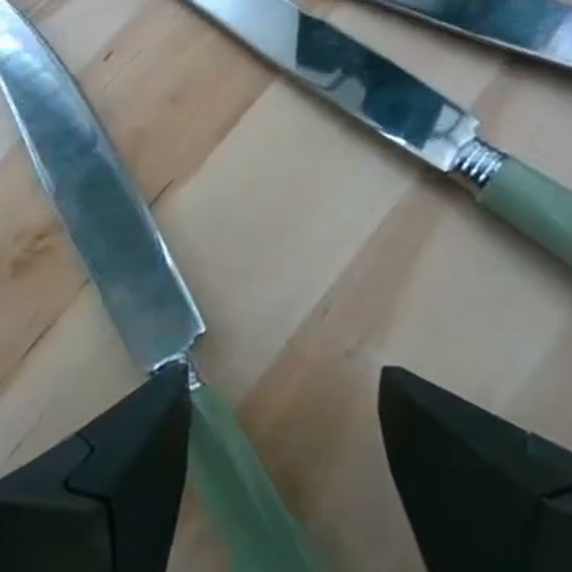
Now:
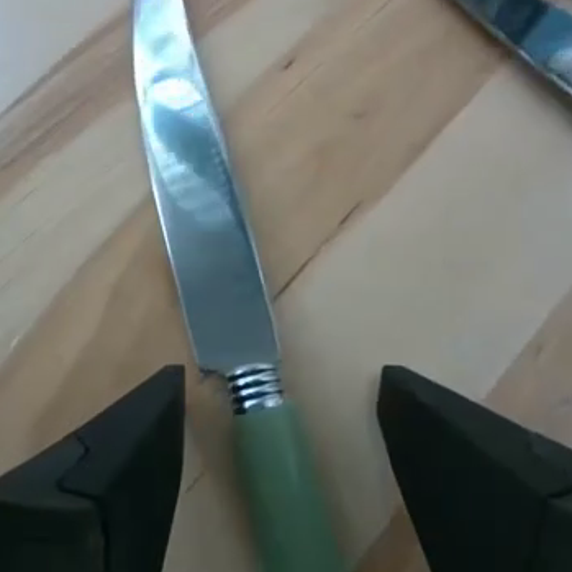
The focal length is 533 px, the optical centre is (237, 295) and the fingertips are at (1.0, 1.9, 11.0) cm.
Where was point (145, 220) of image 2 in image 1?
out of view
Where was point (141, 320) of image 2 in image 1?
out of view
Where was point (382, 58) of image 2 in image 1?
[186, 53]
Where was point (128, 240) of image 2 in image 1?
out of view
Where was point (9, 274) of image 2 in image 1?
out of view
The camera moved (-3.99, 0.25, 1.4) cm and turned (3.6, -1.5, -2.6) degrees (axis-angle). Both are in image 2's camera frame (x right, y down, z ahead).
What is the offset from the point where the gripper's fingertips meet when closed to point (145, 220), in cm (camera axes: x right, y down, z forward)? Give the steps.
In image 1: out of view, so can't triangulate
Depth ≈ 12.0 cm
Right of the camera = (x − centre x) × depth / focal length = (145 − 237) × 12.0 / 533 = -2.1 cm
Down from the camera = (y − centre y) × depth / focal length = (220 − 295) × 12.0 / 533 = -1.7 cm
Offset = (right, down, depth) − fingertips = (-2.1, -1.7, 12.0) − (1.0, 1.9, 11.0) = (-3.1, -3.6, 1.0) cm
Between the fingers? no
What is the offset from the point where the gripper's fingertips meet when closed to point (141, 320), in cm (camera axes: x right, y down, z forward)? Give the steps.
In image 1: out of view, so can't triangulate
Depth ≈ 11.4 cm
Right of the camera = (x − centre x) × depth / focal length = (141 − 237) × 11.4 / 533 = -2.1 cm
Down from the camera = (y − centre y) × depth / focal length = (320 − 295) × 11.4 / 533 = 0.5 cm
Offset = (right, down, depth) − fingertips = (-2.1, 0.5, 11.4) − (1.0, 1.9, 11.0) = (-3.1, -1.4, 0.4) cm
Between the fingers? maybe
